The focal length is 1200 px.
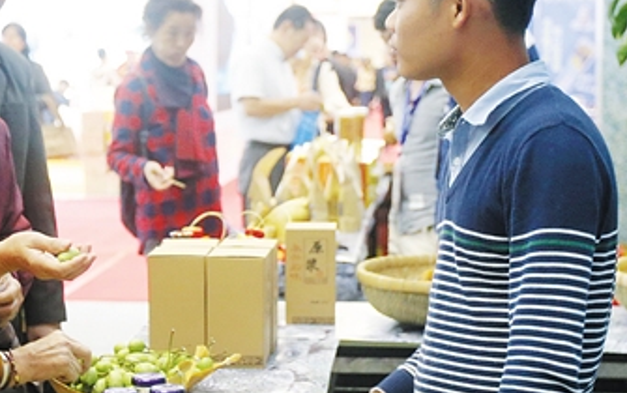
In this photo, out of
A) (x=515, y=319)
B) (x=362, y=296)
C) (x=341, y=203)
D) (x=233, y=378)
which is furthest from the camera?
(x=341, y=203)

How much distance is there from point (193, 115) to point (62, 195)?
605 cm

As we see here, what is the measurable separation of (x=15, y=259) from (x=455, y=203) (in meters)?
0.78

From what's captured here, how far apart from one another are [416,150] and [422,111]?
0.14 m

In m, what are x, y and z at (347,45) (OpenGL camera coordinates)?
(0.51, 2.32, -18.89)

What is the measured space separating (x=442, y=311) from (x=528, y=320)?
0.74 ft

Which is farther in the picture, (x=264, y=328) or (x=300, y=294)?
(x=300, y=294)

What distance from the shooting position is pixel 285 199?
4.88 m

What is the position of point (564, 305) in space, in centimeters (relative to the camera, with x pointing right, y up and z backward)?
(33, -14, -160)

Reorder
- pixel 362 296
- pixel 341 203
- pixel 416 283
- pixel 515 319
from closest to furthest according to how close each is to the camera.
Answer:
pixel 515 319 < pixel 416 283 < pixel 362 296 < pixel 341 203

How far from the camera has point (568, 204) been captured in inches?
63.6

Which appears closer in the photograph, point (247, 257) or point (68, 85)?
point (247, 257)

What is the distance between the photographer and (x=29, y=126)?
312cm

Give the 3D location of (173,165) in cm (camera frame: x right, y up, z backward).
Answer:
(-56, 12, -481)

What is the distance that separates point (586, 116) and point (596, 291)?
0.24m

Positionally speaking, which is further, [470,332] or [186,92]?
[186,92]

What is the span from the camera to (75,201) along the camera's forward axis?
1037cm

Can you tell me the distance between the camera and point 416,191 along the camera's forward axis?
434 centimetres

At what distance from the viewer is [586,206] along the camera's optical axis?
5.32 feet

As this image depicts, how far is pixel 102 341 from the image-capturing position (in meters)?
5.67

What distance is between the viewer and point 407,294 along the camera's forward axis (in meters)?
3.22

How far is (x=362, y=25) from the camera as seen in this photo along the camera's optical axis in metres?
21.9

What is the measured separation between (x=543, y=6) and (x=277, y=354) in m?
3.51
